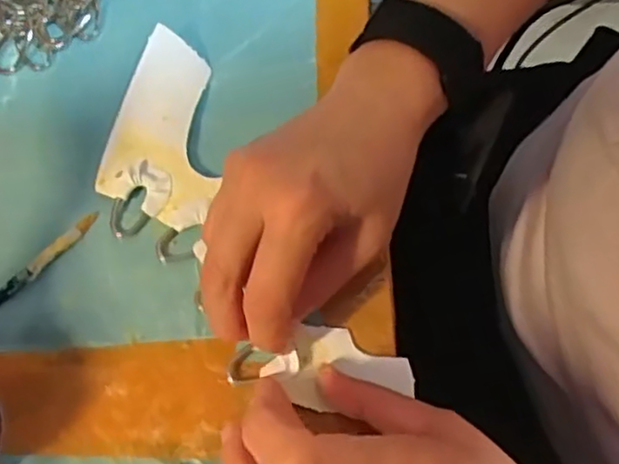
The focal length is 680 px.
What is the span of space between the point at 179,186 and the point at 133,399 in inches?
4.17

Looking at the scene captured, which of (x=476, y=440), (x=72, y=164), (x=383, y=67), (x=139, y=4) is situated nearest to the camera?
(x=476, y=440)

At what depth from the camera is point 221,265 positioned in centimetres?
27.7

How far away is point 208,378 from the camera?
0.31 metres

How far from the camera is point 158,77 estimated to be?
0.36m

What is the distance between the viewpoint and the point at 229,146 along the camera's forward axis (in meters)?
0.36

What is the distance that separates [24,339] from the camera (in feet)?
1.04

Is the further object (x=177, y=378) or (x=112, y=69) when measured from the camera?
(x=112, y=69)

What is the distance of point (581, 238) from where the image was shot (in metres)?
0.35

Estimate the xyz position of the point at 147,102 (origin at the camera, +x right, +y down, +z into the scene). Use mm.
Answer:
(-88, -70, 360)

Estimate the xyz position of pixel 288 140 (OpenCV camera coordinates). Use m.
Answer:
(-0.009, -0.039, 0.287)

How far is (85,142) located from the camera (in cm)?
36.6

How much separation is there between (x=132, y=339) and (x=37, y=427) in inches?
2.19

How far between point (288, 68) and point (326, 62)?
0.02 m

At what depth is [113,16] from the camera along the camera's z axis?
0.40 metres

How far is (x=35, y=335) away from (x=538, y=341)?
0.869 feet

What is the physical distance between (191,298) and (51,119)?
13.7 centimetres

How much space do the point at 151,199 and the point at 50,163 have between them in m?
0.07

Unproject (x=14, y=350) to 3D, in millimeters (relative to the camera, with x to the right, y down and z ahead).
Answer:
(-140, 56, 316)

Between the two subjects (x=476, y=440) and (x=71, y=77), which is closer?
(x=476, y=440)

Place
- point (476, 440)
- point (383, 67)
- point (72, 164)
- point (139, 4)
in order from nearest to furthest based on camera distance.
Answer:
point (476, 440) → point (383, 67) → point (72, 164) → point (139, 4)

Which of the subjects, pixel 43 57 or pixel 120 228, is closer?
pixel 120 228

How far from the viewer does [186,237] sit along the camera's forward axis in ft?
1.10
